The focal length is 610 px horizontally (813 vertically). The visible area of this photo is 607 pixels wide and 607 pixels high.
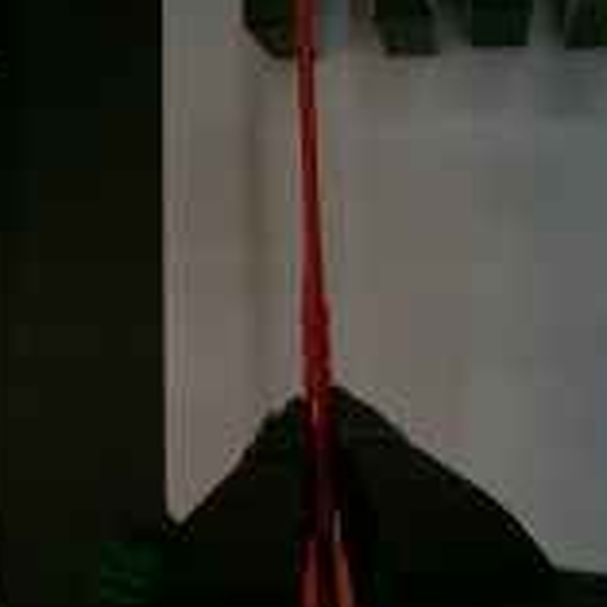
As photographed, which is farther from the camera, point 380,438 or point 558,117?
point 558,117

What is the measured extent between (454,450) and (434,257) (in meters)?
0.060

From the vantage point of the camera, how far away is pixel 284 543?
3.23 inches

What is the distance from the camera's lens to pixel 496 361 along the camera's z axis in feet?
0.795

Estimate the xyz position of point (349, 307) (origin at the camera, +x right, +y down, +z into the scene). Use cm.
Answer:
(2.0, 0.2, 26.0)

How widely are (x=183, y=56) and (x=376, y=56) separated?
0.090 m

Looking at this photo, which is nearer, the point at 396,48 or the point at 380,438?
the point at 380,438

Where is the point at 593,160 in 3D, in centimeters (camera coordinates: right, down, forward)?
(10.9, -4.0, 23.2)

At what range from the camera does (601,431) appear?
23.0cm

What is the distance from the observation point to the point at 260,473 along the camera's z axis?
3.96 inches

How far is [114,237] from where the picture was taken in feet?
0.969

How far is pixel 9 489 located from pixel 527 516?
259 mm

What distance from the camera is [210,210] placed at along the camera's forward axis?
28.0 cm

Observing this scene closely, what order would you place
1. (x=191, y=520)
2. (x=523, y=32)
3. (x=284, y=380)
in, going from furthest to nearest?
(x=284, y=380) → (x=523, y=32) → (x=191, y=520)

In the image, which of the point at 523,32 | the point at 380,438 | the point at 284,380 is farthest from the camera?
the point at 284,380

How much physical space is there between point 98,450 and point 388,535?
0.246 m

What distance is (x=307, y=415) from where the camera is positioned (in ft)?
0.402

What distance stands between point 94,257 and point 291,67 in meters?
0.119

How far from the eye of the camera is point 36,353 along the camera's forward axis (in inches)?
12.18

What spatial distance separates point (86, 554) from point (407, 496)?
0.256 meters

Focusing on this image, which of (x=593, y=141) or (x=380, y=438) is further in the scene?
(x=593, y=141)

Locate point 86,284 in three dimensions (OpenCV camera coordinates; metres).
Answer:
(-0.108, -0.007, 0.300)

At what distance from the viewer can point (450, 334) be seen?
0.813ft
